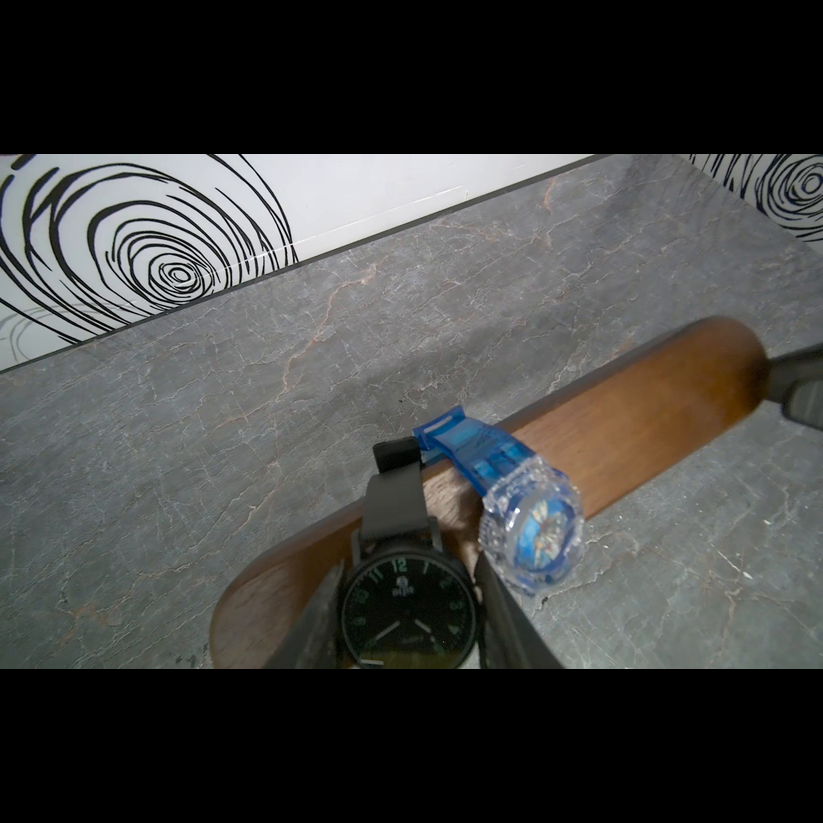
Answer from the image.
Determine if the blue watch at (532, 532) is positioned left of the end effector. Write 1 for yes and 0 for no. 0
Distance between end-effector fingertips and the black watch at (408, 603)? Roughly 1.6 centimetres
